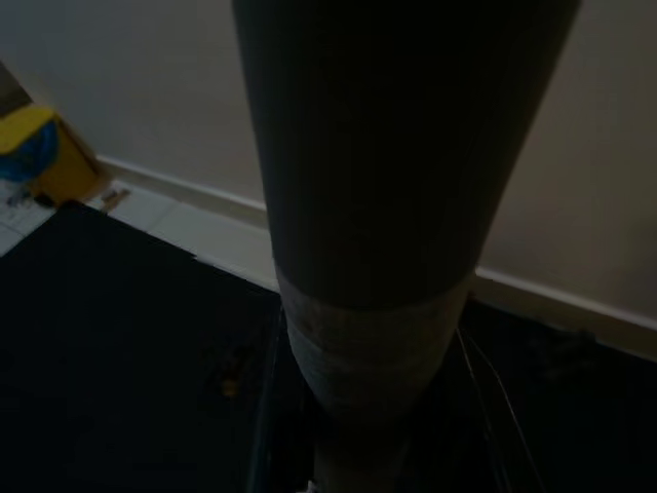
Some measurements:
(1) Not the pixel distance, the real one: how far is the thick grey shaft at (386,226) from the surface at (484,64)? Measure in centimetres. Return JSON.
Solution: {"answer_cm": 2.0}
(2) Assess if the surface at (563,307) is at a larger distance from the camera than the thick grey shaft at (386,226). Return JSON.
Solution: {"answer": true}
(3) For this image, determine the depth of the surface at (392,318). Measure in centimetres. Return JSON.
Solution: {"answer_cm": 5.5}
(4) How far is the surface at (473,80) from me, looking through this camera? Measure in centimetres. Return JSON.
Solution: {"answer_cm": 4.2}
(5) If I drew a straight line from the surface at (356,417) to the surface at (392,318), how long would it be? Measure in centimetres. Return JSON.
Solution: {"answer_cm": 2.0}
